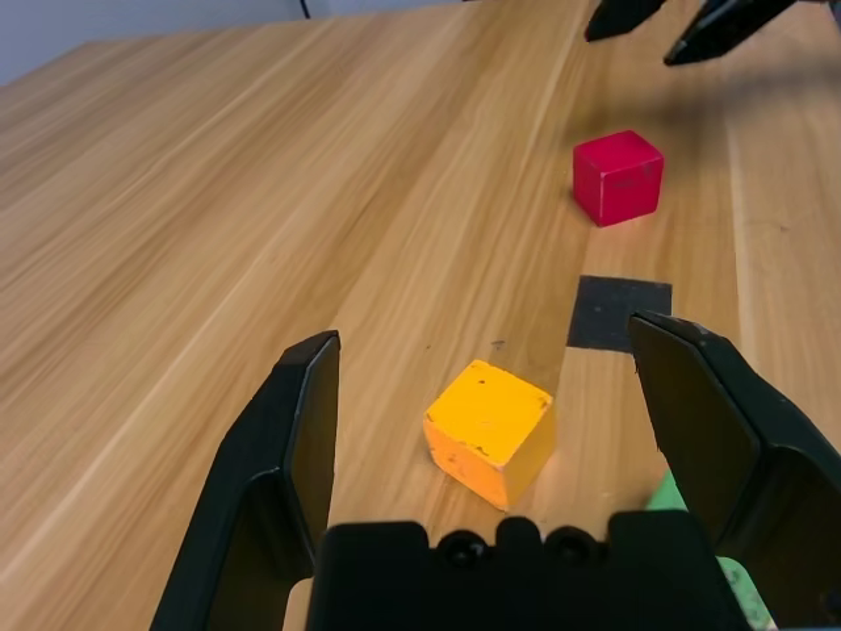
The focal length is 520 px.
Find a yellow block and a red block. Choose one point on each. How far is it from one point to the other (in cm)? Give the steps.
Yellow block: pixel (489, 427), depth ~ 20.1 cm
Red block: pixel (618, 170), depth ~ 30.5 cm
Offset in the image plane ~ 15.8 cm
Depth offset = 30.5 - 20.1 = 10.4 cm
Straight-line distance = sqrt(offset in the image plane**2 + depth offset**2) = sqrt(15.8**2 + 10.4**2) = 18.9 cm
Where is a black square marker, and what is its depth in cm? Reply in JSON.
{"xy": [606, 301], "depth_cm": 28.8}
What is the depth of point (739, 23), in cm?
25.2
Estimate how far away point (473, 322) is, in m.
0.295
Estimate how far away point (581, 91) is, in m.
0.466
